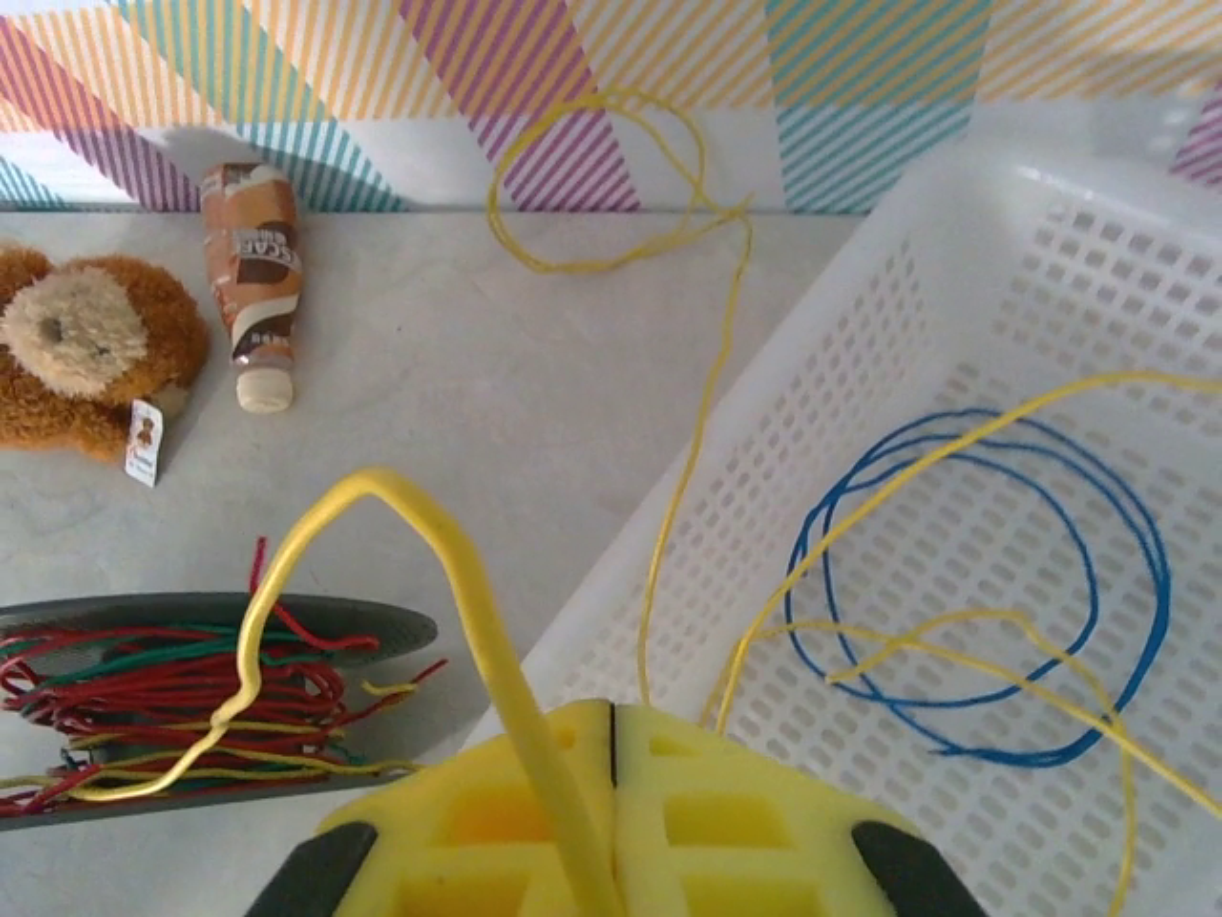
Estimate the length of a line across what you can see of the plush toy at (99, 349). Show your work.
Actual size ≈ 13.4 cm
Endpoints: (89, 456), (108, 256)
Size in the image = √((108 - 89)² + (456 - 256)²) = 201 px
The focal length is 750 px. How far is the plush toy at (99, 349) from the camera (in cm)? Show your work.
Depth = focal length · actual size / size in the image = 750 · 13.4 / 201 = 50.0 cm
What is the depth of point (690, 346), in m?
0.419
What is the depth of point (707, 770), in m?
0.073
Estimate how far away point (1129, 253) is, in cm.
28.2
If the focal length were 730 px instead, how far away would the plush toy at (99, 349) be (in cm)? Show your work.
Depth = focal length · actual size / size in the image = 730 · 13.4 / 201 = 48.7 cm
